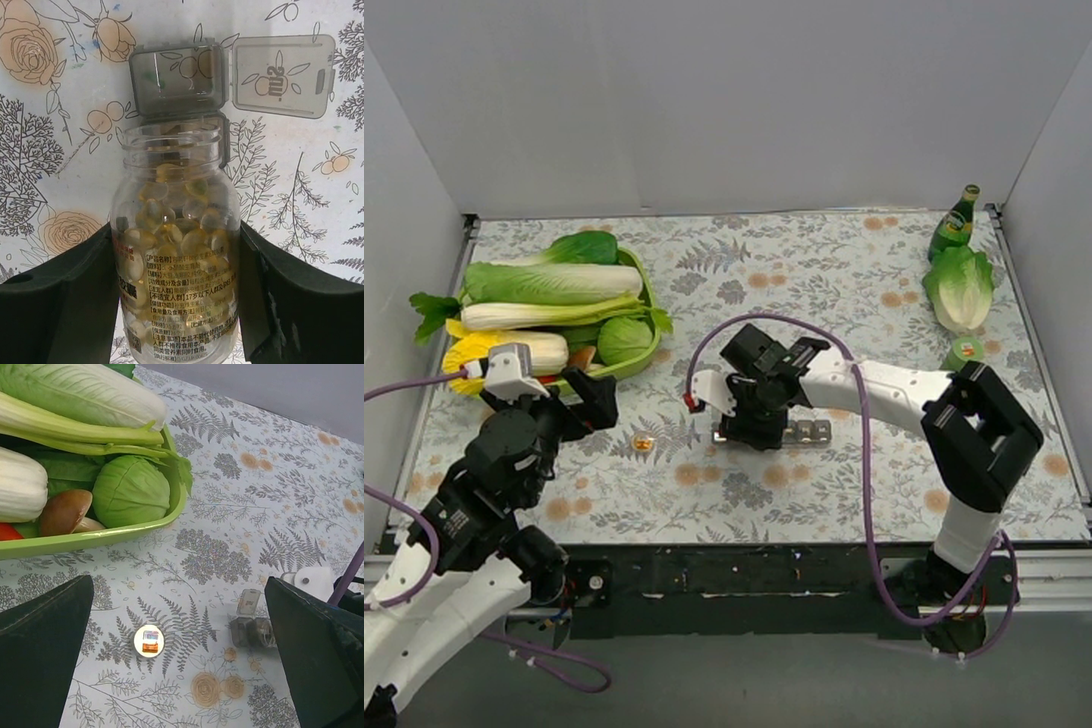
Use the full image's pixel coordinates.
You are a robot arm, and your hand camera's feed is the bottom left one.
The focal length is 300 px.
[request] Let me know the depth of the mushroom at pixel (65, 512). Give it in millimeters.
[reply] 320
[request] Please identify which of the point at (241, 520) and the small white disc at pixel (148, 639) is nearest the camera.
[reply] small white disc at pixel (148, 639)
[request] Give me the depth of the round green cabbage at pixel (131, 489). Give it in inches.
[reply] 13.2
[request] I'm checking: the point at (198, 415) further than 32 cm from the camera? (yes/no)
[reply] yes
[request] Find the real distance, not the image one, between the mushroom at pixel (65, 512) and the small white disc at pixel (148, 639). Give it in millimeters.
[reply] 172
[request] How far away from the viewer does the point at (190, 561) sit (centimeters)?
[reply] 43.3
